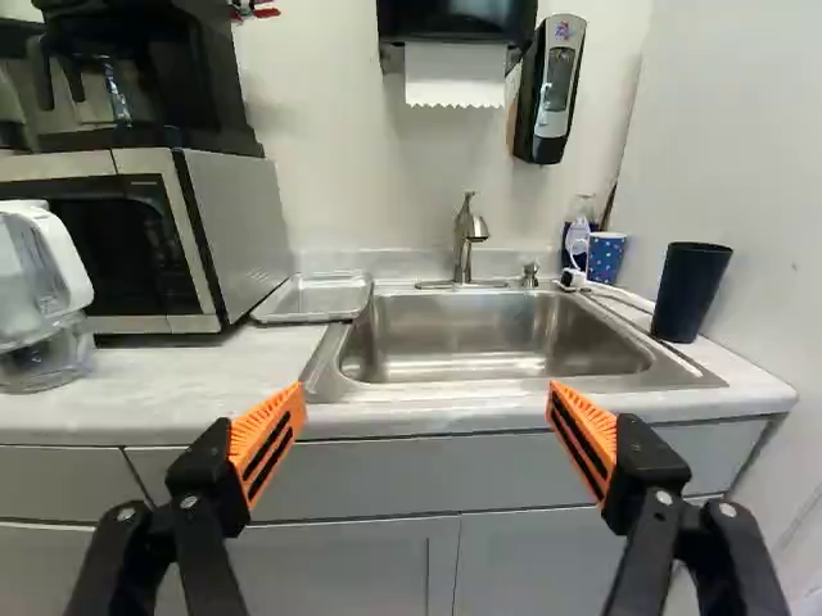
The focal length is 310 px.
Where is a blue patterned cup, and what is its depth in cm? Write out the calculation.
Position in the image: (606, 249)
Endpoints: (604, 282), (608, 232)
Size in pixels = sqrt((608 - 604)^2 + (282 - 232)^2) = 50 px
True size ≈ 12.8 cm
Distance from the camera = focal length * true size / size in pixels = 310 * 12.8 / 50 = 79.4 cm
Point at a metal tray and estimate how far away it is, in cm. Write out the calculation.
Position in the image: (310, 298)
Endpoints: (265, 299), (369, 296)
Size in pixels = sqrt((369 - 265)^2 + (299 - 296)^2) = 104 px
True size ≈ 23.8 cm
Distance from the camera = focal length * true size / size in pixels = 310 * 23.8 / 104 = 70.9 cm
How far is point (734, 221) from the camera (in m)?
0.511
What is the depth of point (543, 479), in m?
0.427
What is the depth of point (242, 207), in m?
0.609
